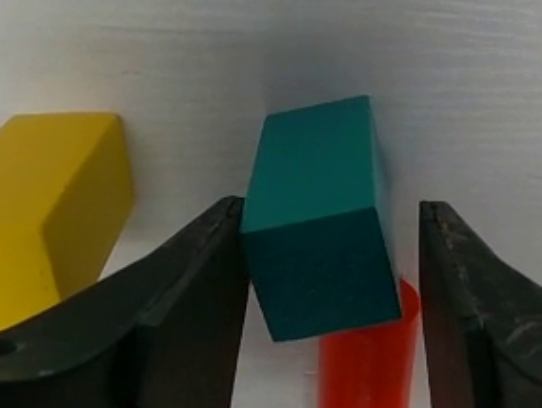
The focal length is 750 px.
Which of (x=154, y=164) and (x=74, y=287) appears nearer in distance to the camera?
(x=74, y=287)

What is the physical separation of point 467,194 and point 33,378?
0.135 metres

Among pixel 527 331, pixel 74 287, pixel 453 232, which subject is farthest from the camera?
pixel 74 287

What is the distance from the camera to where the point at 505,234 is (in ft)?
0.602

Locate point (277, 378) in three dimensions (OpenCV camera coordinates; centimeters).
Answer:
(0.3, 4.8, 21.3)

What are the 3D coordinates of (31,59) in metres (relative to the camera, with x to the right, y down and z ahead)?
(-0.053, -0.032, 0.170)

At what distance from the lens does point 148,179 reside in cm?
18.3

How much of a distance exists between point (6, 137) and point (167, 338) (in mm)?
92

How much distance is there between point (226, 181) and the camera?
18.2cm

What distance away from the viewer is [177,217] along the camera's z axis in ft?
0.618

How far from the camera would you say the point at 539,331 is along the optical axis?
80 millimetres

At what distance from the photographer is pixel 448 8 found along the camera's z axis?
155 mm

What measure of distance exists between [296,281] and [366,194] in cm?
2.0

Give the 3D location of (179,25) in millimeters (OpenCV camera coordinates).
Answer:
(-20, -39, 163)

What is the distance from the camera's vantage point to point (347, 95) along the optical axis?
0.168 m

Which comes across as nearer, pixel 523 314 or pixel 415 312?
pixel 523 314

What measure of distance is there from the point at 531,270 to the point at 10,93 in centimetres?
13.4

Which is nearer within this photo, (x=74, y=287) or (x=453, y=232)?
(x=453, y=232)

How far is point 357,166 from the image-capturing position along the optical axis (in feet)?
0.461

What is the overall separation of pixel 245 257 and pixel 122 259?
0.229 ft

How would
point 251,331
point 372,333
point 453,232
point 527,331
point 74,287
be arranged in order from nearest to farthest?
1. point 527,331
2. point 453,232
3. point 74,287
4. point 372,333
5. point 251,331

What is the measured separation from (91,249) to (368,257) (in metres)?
0.058

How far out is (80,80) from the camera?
0.172 metres
